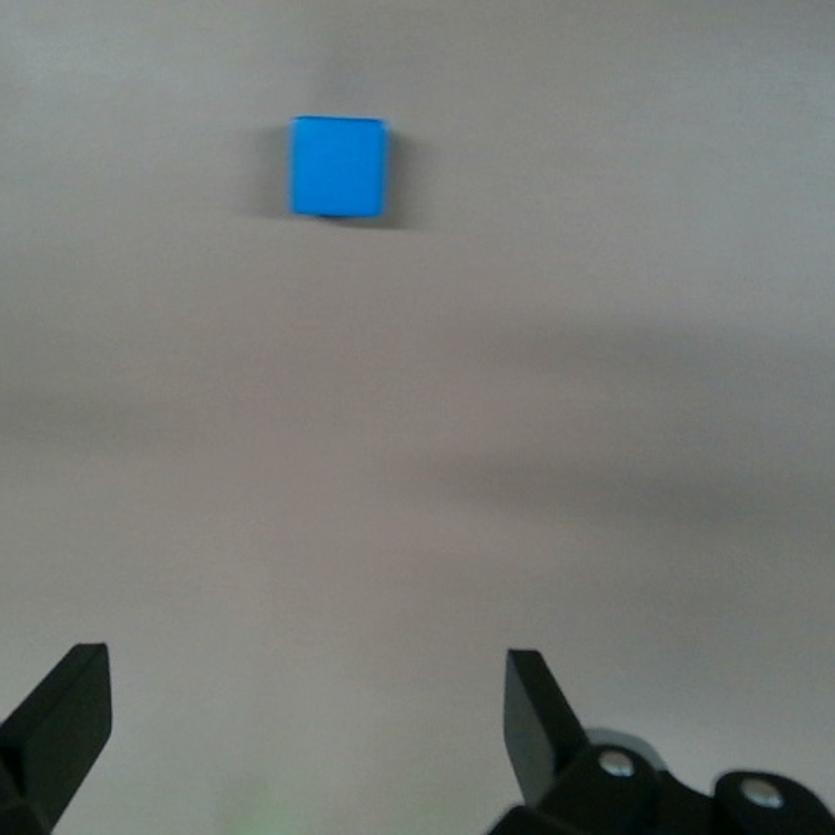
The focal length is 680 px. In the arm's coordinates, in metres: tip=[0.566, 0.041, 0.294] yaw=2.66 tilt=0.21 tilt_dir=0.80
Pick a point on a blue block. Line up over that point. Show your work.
Blue block: at (338, 173)
Going straight down, the gripper lands at: (365, 370)
Offset right in the image ≈ -0.010 m
Offset up in the image ≈ 0.121 m
Image right, in the arm's axes = (cos(yaw), sin(yaw)) = (cos(2.66), sin(2.66)) = (-0.886, 0.463)
Image up, in the arm's axes = (-sin(yaw), cos(yaw)) = (-0.463, -0.886)
Move = offset right * image right + offset up * image up = -0.010 * (-0.886, 0.463) + 0.121 * (-0.463, -0.886) = (-0.047, -0.112) m
Goal = tip + move = (0.566, 0.041) + (-0.047, -0.112) = (0.519, -0.071) m
Length of the move = sqrt((-0.047)^2 + (-0.112)^2) = 0.121 m
Lined up already (within 0.02 m)? 0.121 >= 0.02, so no
